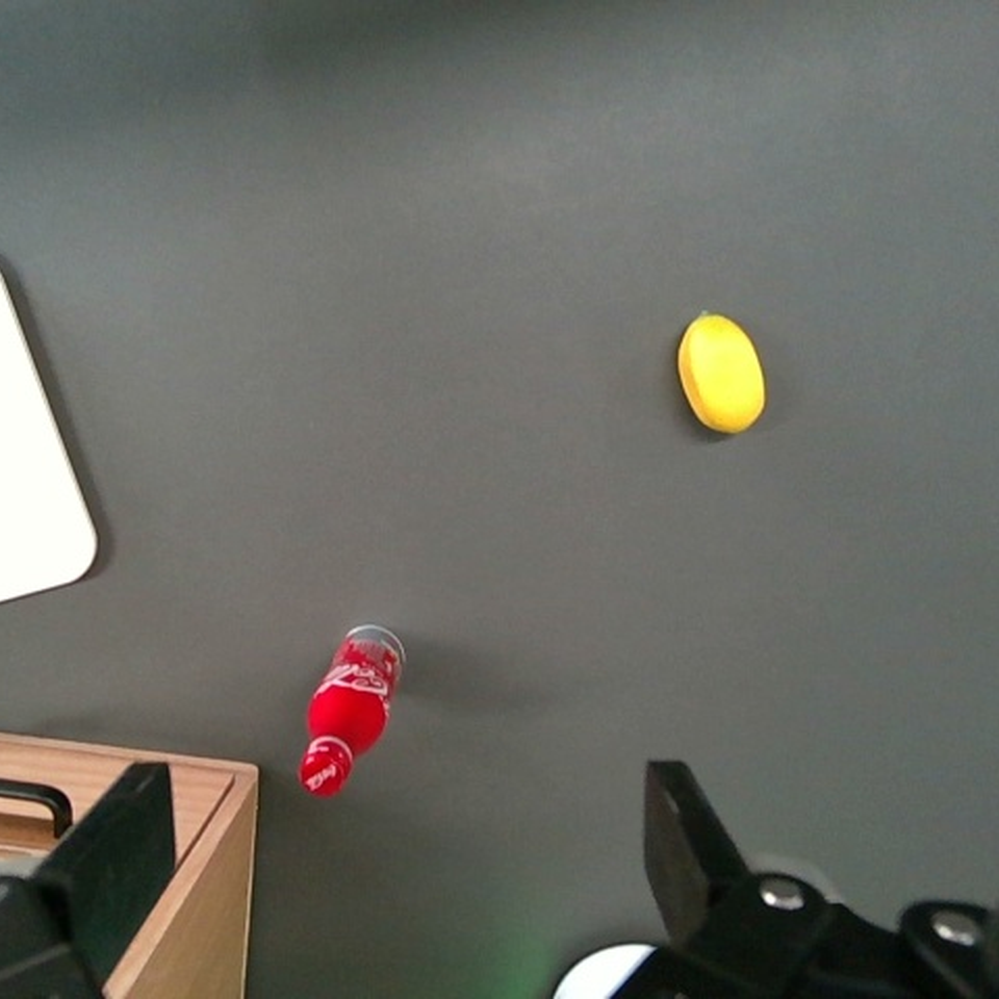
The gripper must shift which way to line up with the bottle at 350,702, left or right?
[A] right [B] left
[B] left

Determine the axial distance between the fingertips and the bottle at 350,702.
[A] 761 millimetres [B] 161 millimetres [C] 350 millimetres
[C] 350 millimetres

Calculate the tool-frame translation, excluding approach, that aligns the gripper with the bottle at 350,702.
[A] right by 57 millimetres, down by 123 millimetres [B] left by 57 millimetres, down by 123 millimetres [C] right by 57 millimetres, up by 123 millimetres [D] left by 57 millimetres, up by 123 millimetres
[B] left by 57 millimetres, down by 123 millimetres

